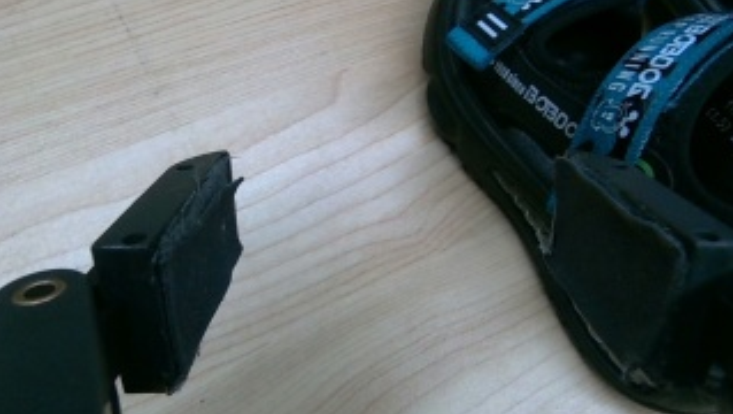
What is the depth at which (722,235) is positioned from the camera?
7.0 cm

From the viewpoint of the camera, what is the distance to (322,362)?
6.15 inches

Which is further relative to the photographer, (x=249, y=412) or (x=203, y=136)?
(x=203, y=136)

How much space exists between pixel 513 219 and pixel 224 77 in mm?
124

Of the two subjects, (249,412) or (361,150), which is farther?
(361,150)

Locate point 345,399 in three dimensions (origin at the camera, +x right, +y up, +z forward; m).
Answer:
(-0.006, -0.059, 0.153)

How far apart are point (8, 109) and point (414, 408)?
173mm

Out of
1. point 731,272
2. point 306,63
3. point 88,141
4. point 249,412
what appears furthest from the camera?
point 306,63

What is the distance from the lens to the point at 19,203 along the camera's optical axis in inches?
6.30

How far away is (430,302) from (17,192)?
14.2cm

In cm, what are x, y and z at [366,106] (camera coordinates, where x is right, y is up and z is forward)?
(0.0, 4.0, 19.9)

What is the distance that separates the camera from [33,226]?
158 millimetres

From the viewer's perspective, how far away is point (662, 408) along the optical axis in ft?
0.539

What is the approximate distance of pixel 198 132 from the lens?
0.596 ft

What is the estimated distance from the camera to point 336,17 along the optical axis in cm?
21.5

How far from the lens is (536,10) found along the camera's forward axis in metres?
0.160

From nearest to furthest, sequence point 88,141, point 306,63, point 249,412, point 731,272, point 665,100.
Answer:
point 731,272, point 665,100, point 249,412, point 88,141, point 306,63

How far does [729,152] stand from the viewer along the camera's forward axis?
0.153 m

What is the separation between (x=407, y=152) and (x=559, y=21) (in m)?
0.069

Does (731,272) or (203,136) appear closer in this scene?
(731,272)

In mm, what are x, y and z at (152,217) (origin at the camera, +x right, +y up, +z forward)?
(-34, -2, 79)

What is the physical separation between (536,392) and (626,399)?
31 millimetres
